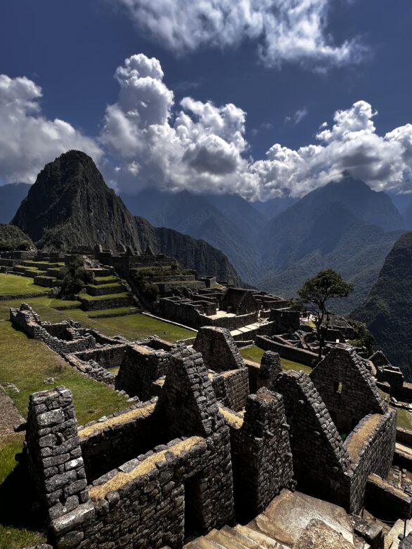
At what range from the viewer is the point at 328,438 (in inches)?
293

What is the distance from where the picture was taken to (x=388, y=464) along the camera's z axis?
10.1m

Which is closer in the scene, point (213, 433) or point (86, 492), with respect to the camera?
point (86, 492)

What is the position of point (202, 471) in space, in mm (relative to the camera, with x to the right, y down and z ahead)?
(-69, 4197, 5816)

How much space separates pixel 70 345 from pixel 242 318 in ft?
84.1

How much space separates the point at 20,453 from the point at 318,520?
6019 mm

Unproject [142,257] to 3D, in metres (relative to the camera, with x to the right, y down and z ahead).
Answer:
(-13.91, -3.12, 67.59)

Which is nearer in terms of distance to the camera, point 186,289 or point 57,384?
point 57,384

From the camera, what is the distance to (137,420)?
7181 millimetres

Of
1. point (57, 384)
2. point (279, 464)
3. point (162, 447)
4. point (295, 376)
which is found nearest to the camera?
point (162, 447)

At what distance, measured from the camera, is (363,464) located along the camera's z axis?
774cm

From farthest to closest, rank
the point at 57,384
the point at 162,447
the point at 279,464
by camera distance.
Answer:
the point at 57,384
the point at 279,464
the point at 162,447

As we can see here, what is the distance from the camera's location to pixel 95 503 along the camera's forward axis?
449cm

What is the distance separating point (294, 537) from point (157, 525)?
3188 millimetres

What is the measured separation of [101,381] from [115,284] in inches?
1719

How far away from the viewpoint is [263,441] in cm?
640

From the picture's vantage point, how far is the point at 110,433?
6.83 meters

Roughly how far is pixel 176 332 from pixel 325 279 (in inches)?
842

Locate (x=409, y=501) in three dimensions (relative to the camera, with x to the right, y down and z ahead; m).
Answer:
(5.86, 6.57, 7.43)

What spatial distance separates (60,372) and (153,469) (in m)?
10.7

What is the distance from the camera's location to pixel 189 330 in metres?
40.5

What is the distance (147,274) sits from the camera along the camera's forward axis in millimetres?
59903

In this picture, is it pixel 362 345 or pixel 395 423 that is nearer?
pixel 395 423
